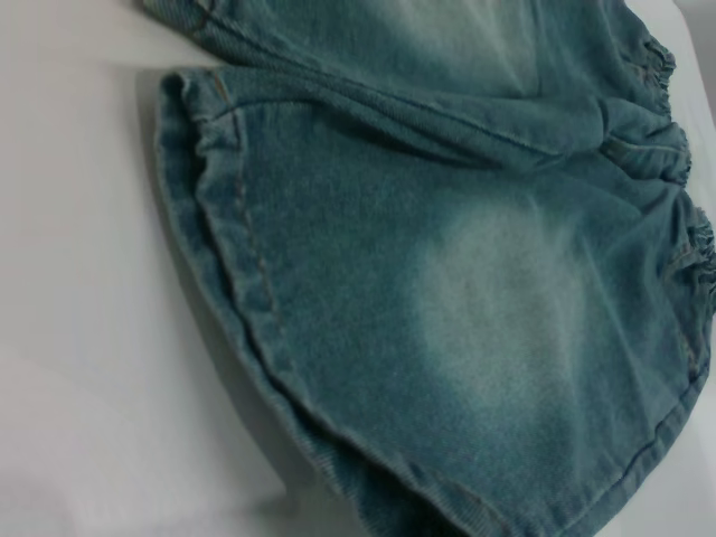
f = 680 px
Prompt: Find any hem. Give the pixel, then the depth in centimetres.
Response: 242,292, 18 cm

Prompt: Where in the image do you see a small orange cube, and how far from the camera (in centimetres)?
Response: There isn't a small orange cube in this view.

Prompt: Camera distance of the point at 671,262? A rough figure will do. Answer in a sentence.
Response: The depth is 49 cm.

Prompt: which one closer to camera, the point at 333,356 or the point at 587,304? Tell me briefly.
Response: The point at 333,356.

